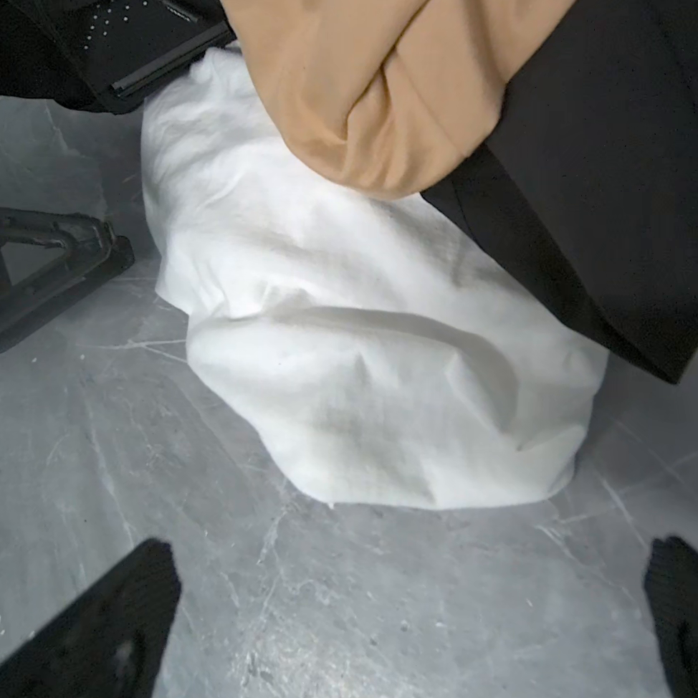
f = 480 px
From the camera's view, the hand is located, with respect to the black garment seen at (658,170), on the left.
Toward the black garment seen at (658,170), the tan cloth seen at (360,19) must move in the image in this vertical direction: down.
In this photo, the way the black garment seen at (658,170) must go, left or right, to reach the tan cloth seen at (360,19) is left.
